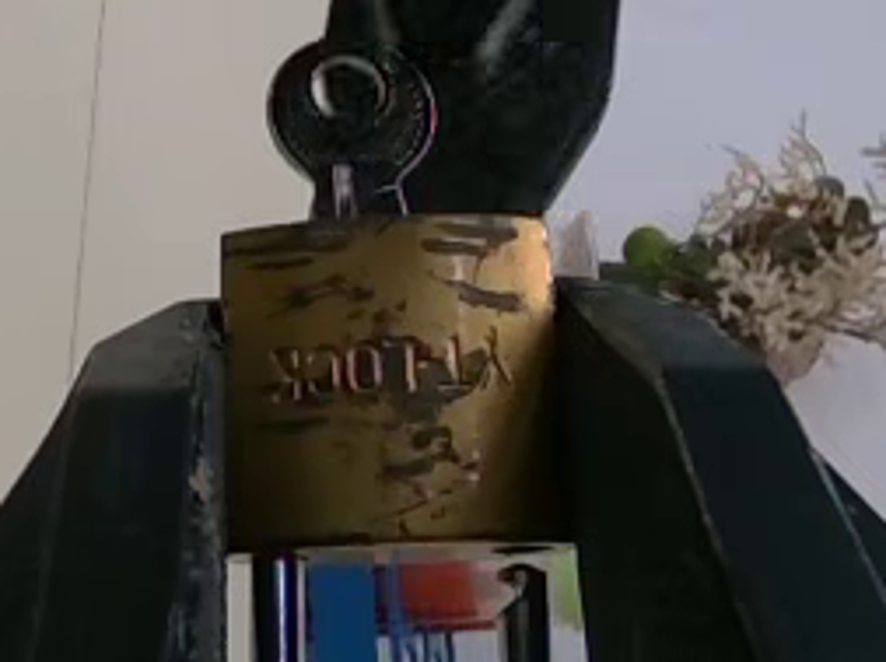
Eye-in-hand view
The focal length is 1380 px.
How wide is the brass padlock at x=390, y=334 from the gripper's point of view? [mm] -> 21 millimeters
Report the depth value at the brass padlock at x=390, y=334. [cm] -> 9.3 centimeters
